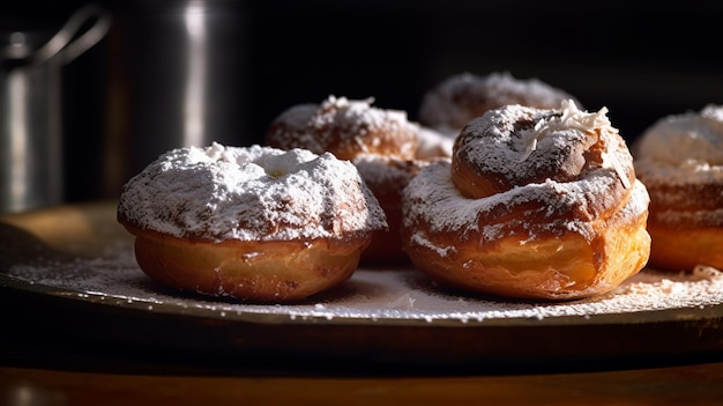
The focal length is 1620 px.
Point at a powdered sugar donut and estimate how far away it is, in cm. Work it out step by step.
Pixel: (250, 220)
Opposite edges: (118, 218), (386, 224)
Apparent size = √((386 − 118)² + (224 − 218)²) = 268 px
Real size ≈ 9.0 cm
Distance from the camera = focal length × real size ÷ apparent size = 1620 × 9.0 ÷ 268 = 54.4 cm
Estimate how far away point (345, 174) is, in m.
0.56
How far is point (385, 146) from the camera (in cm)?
64.3
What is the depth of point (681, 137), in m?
0.63
